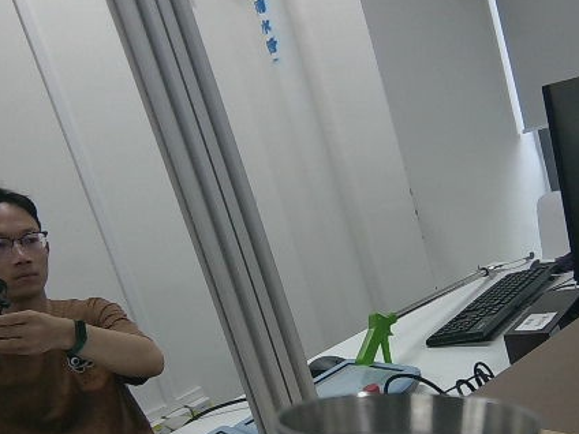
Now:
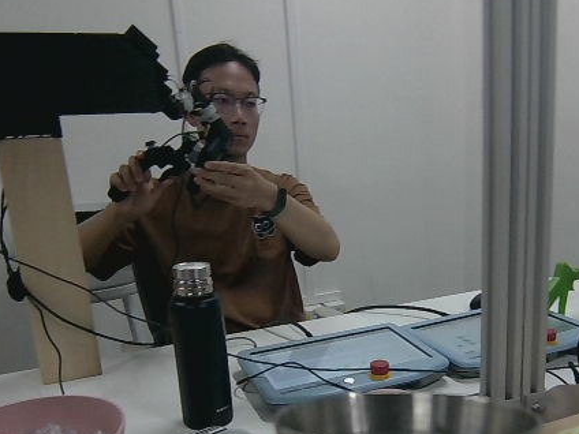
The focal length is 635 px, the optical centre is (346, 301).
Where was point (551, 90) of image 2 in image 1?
[245, 196]
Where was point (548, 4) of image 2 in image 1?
[213, 120]
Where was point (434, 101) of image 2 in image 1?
hidden
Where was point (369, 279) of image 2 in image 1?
[228, 364]
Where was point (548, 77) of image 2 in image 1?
[237, 185]
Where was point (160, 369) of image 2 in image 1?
out of view
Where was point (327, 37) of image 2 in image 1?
[112, 146]
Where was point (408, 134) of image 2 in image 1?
hidden
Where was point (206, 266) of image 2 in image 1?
out of view
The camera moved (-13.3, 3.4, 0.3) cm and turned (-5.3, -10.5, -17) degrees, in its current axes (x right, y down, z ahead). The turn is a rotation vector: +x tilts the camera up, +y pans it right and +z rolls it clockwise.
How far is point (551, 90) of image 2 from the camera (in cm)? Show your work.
In image 1: (245, 196)
Lens distortion: small
Corrected for the turn = (245, 196) rotated by (5.3, 10.5, 17) degrees = (404, 128)
Shift in x = 404 − 551 = -147 px
Pixels from centre = 404 − 346 = 58 px
Depth = (focal length × move right − pixels from centre × move ahead) ÷ shift = (635 × (-13.3) − 58 × 0.3) ÷ (-147) = (-8445.5 − 17.4) ÷ (-147) = -8462.9 ÷ (-147) = 57.6 cm
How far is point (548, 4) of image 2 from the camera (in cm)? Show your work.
In image 1: (213, 120)
Lens distortion: small
Corrected for the turn = (213, 120) rotated by (5.3, 10.5, 17) degrees = (395, 43)
Shift in x = 395 − 548 = -153 px
Pixels from centre = 395 − 346 = 49 px
Depth = (focal length × move right − pixels from centre × move ahead) ÷ shift = (635 × (-13.3) − 49 × 0.3) ÷ (-153) = (-8445.5 − 14.7) ÷ (-153) = -8460.2 ÷ (-153) = 55.3 cm
